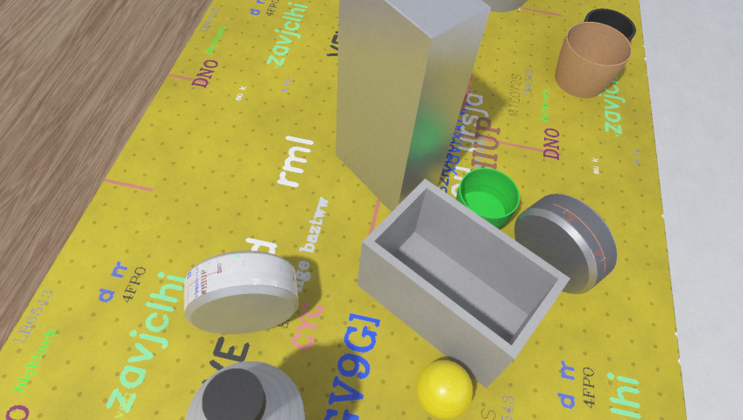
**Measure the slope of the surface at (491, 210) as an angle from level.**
approximately 0 degrees

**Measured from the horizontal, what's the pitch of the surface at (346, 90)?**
approximately 90 degrees

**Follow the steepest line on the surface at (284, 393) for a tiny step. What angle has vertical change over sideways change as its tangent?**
approximately 57 degrees

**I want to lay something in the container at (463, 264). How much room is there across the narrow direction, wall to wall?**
approximately 6.8 cm

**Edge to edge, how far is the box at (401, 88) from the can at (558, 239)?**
approximately 8.4 cm

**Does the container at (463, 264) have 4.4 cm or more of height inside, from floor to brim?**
yes

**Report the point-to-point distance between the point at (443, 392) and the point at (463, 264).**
approximately 12.8 cm

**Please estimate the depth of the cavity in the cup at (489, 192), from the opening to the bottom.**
approximately 3.2 cm

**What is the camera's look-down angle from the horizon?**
approximately 57 degrees

